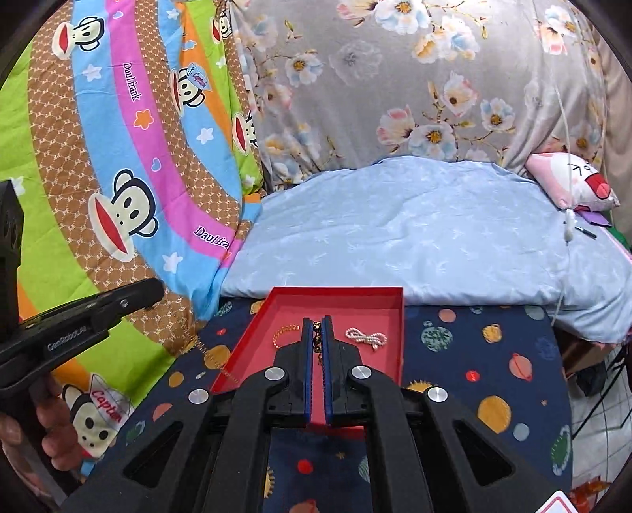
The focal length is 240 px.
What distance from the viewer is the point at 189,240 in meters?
0.59

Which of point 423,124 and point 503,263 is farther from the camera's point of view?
point 423,124

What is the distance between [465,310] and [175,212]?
0.73 meters

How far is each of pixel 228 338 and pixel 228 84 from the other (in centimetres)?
98.2

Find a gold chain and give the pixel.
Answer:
(317, 337)

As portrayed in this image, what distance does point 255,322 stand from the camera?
15.62 inches

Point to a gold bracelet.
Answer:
(284, 334)

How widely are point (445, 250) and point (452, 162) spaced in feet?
2.34

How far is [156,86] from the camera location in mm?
476

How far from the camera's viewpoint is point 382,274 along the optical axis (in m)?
0.45

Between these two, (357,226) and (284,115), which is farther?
(284,115)

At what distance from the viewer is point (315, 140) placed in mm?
1039

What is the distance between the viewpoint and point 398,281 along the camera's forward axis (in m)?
0.42

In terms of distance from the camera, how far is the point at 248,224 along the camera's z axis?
0.74 m

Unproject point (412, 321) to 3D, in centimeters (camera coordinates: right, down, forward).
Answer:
(15.9, 9.2, 38.0)

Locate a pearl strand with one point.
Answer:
(365, 337)

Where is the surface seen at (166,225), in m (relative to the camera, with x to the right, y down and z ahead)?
(-0.400, -0.106, 0.552)

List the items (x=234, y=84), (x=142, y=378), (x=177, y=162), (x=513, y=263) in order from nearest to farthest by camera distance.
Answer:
(x=142, y=378), (x=513, y=263), (x=177, y=162), (x=234, y=84)

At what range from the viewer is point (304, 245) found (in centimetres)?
60.1

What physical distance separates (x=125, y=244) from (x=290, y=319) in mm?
419
